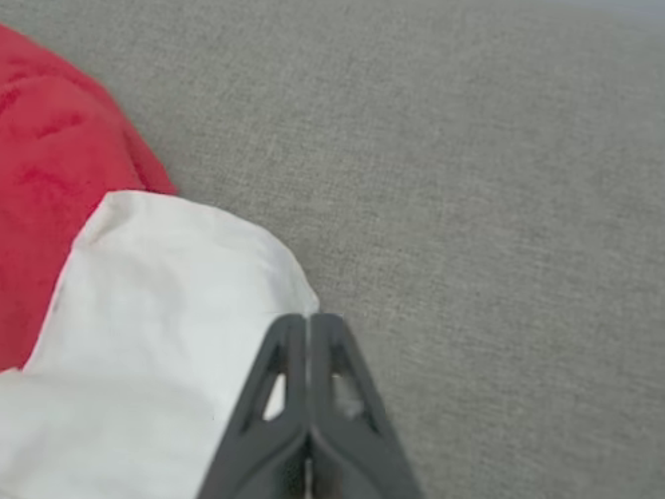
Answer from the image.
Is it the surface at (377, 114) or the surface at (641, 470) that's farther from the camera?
the surface at (377, 114)
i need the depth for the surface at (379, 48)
about 309 millimeters
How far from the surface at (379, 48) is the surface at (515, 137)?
about 77 millimeters
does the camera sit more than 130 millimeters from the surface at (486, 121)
yes
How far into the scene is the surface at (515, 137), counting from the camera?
about 281 millimeters
